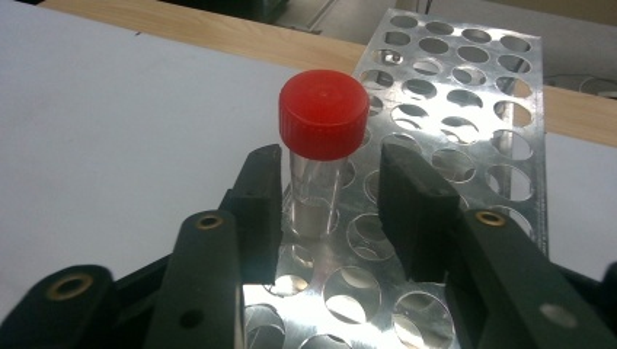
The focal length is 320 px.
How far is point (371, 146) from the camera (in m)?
0.146
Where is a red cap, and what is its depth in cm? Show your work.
Position in the image: (325, 98)
Endpoints: (280, 115), (365, 115)
Size in pixels = 365 - 280 = 85 px
Physical size ≈ 1.9 cm
Distance = focal length · physical size / size in pixels = 320 · 1.9 / 85 = 7.2 cm
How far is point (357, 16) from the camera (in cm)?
185.6
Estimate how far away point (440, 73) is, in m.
0.181
